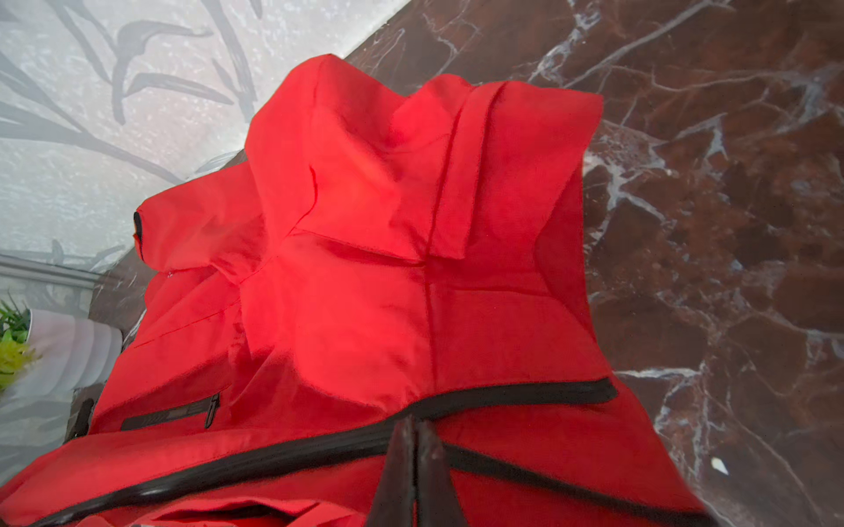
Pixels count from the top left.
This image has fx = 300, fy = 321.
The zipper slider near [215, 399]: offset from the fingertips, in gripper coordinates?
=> 0.180 m to the left, 0.141 m down and 0.134 m forward
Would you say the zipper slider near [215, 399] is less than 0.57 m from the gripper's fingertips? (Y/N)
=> Y
